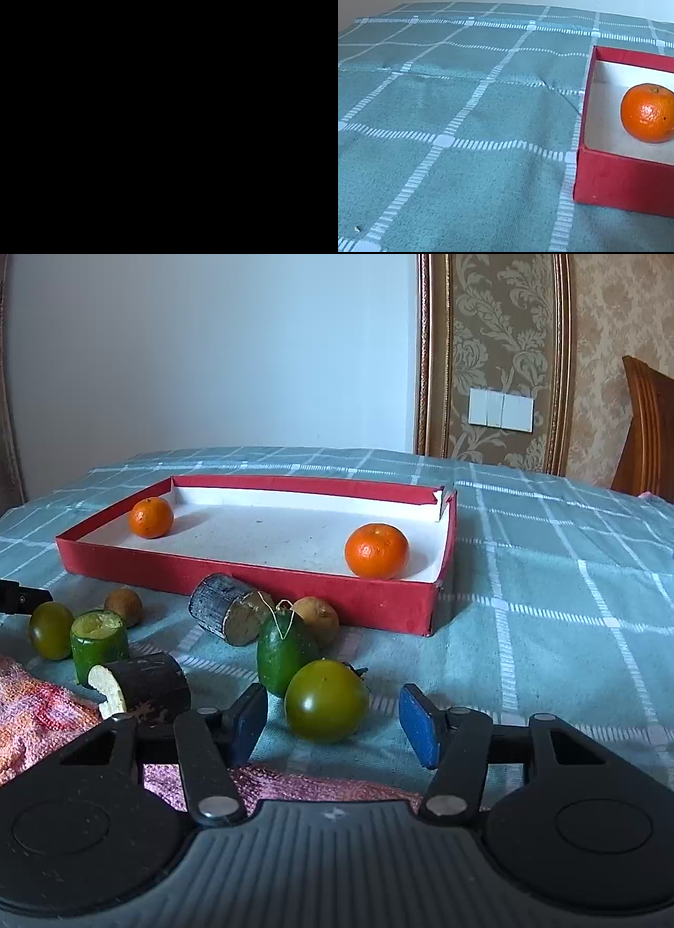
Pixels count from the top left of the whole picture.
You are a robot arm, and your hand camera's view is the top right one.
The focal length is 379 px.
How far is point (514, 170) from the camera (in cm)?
22.3
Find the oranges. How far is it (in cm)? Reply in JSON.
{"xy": [651, 112], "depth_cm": 23.6}
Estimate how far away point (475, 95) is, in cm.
30.6
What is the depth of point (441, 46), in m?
0.41
